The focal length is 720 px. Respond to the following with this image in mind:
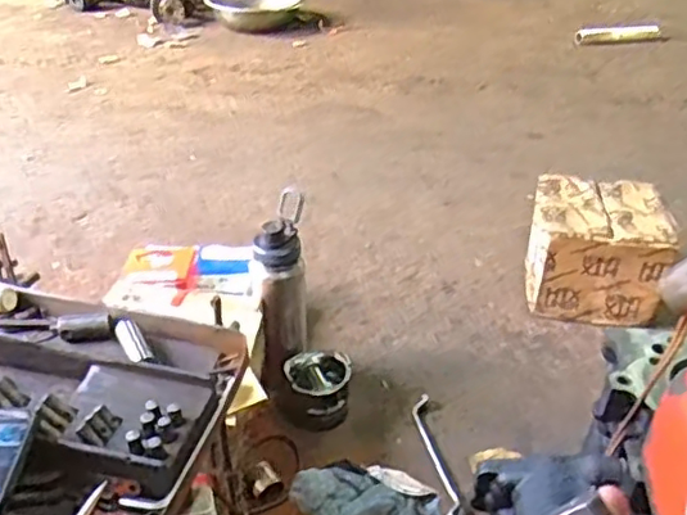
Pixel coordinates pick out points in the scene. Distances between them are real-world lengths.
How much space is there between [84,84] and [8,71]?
9.77 inches

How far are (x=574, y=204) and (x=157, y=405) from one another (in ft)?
3.005

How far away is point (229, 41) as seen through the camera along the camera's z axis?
2419 mm

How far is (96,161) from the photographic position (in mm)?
1693

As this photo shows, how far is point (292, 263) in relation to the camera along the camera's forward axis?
3.310 feet

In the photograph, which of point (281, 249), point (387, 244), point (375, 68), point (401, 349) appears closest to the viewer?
point (281, 249)

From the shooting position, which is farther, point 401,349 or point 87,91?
point 87,91

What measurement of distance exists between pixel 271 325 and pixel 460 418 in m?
0.312

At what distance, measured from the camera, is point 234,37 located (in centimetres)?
244.0

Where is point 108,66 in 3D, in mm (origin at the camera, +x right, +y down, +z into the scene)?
(-729, -593, 2233)

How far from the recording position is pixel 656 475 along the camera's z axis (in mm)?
550

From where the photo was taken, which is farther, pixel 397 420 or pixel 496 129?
pixel 496 129

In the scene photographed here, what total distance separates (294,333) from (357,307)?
0.785 ft

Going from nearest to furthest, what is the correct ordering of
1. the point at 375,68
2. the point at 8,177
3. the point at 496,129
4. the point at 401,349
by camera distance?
the point at 401,349, the point at 8,177, the point at 496,129, the point at 375,68

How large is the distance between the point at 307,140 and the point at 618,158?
2.448 feet

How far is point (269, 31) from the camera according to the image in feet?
8.333

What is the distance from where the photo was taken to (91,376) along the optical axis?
1.860 ft

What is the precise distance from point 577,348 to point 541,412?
152 millimetres

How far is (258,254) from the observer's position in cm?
98.7

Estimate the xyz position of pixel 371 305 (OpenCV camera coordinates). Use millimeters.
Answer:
(50, 84, 1280)

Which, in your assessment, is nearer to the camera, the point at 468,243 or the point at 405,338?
the point at 405,338

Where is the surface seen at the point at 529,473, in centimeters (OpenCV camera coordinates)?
(21.3, 24.7, 83.3)

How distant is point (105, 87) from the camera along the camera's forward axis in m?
2.079
